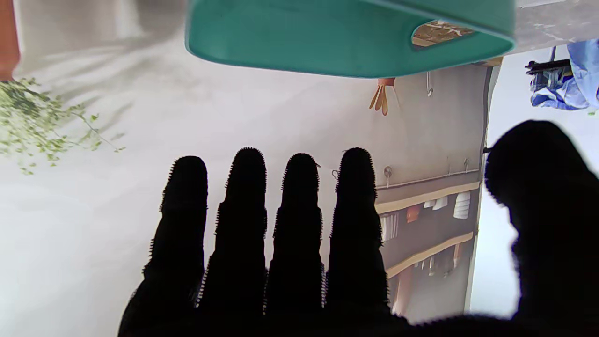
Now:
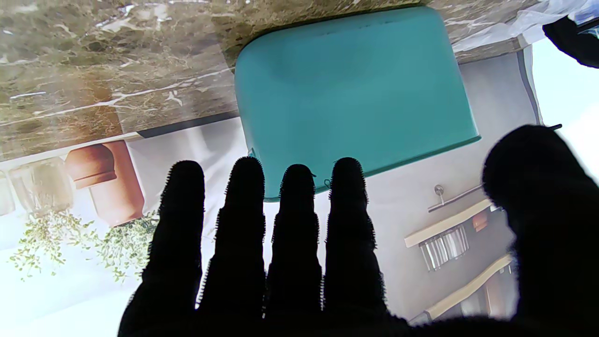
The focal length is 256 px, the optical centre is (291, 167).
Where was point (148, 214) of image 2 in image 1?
[22, 81]
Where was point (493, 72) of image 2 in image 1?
[464, 77]
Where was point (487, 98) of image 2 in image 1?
[453, 99]
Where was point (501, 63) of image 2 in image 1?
[473, 72]
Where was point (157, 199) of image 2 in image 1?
[42, 64]
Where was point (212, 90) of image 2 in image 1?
out of view
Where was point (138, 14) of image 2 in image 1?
out of view
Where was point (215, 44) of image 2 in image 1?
out of view
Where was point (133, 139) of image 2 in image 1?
out of view
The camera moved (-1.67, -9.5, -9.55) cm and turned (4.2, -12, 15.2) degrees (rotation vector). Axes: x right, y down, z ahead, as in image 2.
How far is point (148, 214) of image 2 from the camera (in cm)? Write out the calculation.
Match in image 1: (22, 81)
Lens distortion: too large to triangulate
Estimated depth ≈ 51.3 cm
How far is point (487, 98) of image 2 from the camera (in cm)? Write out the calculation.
Match in image 1: (453, 99)
Lens distortion: small
Corrected for the turn = (453, 99) rotated by (-4.2, 12, -15.2) degrees = (508, 56)
Shift in y = 56 - 98 = -42 px
Pixels from centre = 56 - 167 = -111 px
Depth = (focal length × move down - pixels from centre × move ahead) / shift = (256 × (-9.5) - (-111) × (-9.55)) / (-42) = (-2432 - 1060.05) / (-42) = -3492.05 / (-42) = 83.1 cm
